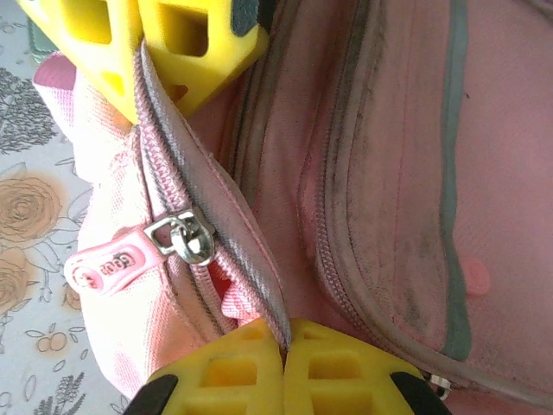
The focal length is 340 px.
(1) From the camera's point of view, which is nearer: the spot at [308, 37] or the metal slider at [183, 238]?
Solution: The metal slider at [183, 238]
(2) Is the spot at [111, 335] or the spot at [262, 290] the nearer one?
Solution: The spot at [262, 290]
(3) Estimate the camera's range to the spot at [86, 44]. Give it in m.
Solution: 0.076 m
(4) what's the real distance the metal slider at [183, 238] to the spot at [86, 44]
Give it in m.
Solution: 0.049 m
